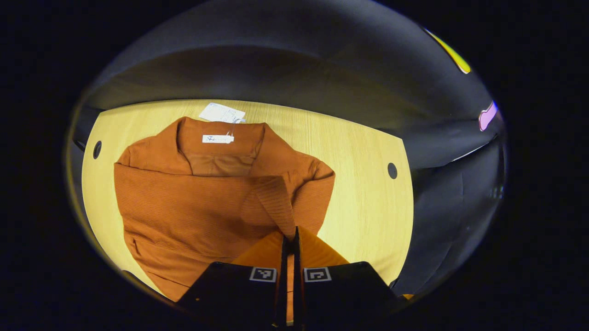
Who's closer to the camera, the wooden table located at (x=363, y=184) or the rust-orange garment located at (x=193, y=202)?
The rust-orange garment
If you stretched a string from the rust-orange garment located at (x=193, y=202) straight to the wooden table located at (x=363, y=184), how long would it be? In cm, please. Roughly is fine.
32 centimetres
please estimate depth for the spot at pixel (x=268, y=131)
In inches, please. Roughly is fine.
10 inches
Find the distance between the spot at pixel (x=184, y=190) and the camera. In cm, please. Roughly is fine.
17 centimetres
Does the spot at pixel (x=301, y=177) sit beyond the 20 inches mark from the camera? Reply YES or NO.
NO
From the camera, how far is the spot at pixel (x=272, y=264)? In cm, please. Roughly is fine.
8 centimetres
